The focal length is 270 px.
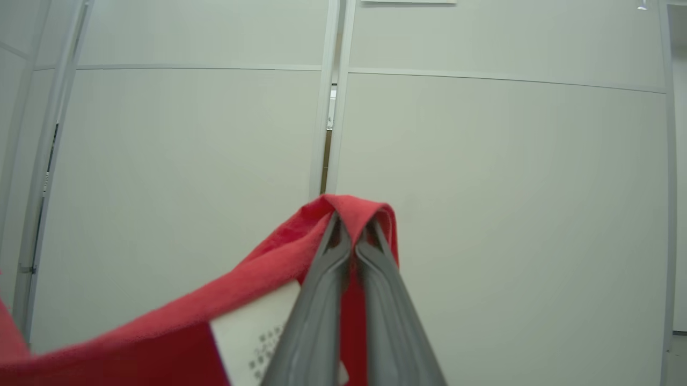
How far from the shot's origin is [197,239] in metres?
0.82

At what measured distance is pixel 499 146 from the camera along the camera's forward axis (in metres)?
0.79

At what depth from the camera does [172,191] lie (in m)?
0.84

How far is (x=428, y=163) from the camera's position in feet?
2.63

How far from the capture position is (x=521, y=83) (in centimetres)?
80.3

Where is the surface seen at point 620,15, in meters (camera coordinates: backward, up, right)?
(-0.794, 0.562, 0.891)

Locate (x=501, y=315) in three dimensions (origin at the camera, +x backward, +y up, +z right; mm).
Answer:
(-732, -352, 442)

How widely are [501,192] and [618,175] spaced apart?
34.8 cm

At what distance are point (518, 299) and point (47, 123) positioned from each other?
1.63 meters

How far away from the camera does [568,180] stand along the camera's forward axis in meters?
0.76

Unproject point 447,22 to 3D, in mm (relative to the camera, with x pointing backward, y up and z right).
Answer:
(-842, 540, 334)

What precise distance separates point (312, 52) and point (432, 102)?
0.42 meters

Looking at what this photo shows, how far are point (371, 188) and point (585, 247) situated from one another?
63.1 centimetres

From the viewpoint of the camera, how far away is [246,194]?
2.690 feet

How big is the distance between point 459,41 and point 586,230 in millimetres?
684

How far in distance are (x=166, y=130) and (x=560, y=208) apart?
4.061 ft

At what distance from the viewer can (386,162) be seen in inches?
31.96

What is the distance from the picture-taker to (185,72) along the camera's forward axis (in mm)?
875
